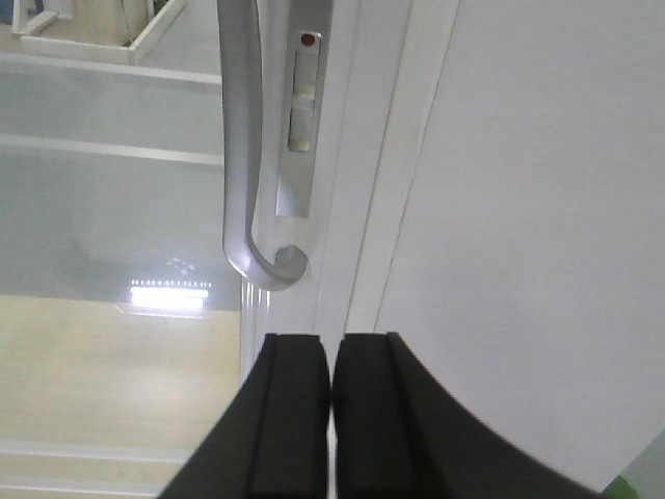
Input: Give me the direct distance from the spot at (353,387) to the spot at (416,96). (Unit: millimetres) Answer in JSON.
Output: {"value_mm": 313}
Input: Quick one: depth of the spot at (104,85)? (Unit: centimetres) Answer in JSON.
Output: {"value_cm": 37.2}
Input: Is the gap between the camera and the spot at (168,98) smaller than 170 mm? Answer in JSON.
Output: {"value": false}
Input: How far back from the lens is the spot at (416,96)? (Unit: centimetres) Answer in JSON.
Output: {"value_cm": 37.6}
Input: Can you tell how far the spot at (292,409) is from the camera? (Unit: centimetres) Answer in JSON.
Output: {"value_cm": 8.8}
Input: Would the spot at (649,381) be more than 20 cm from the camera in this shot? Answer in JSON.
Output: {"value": true}
